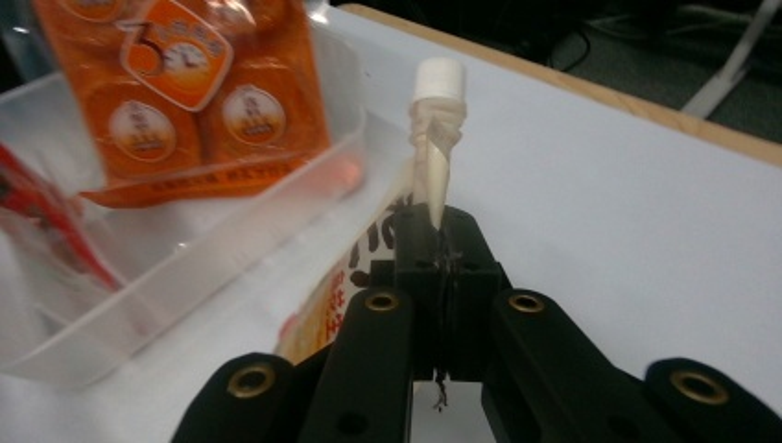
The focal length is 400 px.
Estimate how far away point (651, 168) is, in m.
0.270
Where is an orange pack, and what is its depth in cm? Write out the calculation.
Position in the image: (190, 74)
Opposite edges: (80, 104), (317, 78)
Size in pixels = √((317 − 80)² + (104 − 78)²) = 238 px
Physical size ≈ 14.1 cm
Depth = focal length × physical size ÷ size in pixels = 400 × 14.1 ÷ 238 = 23.7 cm
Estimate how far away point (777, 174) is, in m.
0.256
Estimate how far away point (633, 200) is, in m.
0.254
